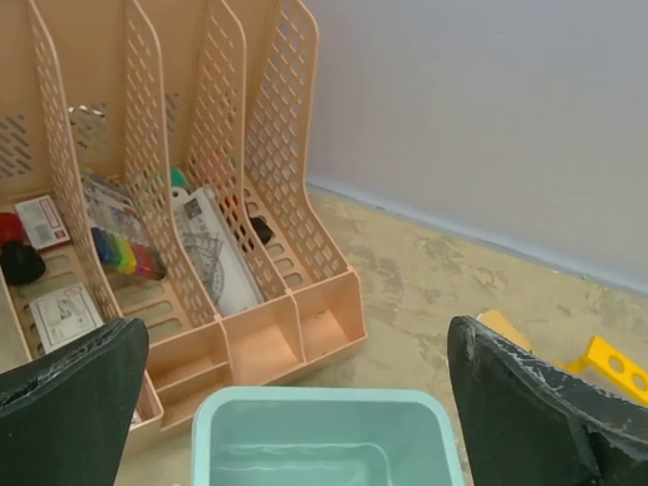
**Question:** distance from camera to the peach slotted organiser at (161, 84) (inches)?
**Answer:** 18.0

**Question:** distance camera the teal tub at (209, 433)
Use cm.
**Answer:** 39.3

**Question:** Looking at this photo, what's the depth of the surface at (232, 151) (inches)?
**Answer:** 22.6

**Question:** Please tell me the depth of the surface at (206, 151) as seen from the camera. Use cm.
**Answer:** 62.1

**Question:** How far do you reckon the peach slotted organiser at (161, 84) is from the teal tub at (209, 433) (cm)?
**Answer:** 28.7

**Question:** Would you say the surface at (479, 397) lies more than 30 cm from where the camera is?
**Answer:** No

